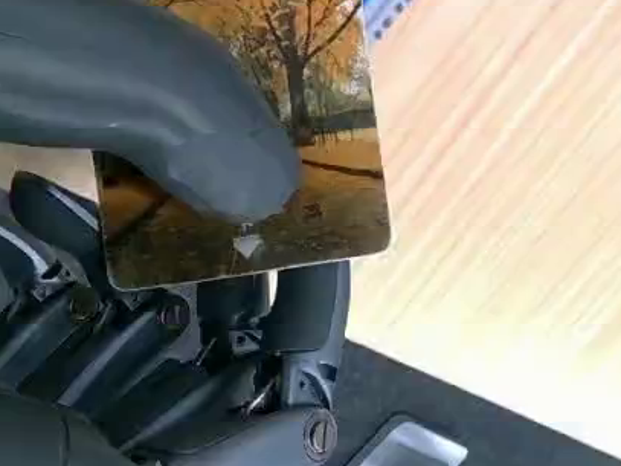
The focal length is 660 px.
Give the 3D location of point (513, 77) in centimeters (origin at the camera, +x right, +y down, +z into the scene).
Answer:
(6.8, -5.2, 22.8)

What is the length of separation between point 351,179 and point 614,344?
0.274 m

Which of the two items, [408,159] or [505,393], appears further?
[505,393]

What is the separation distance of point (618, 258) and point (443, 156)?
127mm

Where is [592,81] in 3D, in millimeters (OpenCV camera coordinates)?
(101, -54, 245)

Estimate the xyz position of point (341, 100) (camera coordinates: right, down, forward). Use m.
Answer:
(0.005, -0.024, 0.121)

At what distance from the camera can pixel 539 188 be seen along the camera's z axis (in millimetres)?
261

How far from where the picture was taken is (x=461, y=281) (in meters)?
0.269

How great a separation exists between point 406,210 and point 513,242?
60mm

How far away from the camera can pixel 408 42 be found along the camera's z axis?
0.203m

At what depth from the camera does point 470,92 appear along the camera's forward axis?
22.4 centimetres

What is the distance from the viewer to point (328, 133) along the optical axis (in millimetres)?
121

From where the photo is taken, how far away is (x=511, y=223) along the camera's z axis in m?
0.265

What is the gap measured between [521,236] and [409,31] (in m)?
0.108

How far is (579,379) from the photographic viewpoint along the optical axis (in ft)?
1.138

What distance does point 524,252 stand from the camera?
27.7cm

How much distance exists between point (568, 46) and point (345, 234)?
14.9 centimetres

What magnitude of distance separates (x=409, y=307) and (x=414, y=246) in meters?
0.029

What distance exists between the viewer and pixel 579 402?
359 mm

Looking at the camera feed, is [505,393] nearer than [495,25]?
No
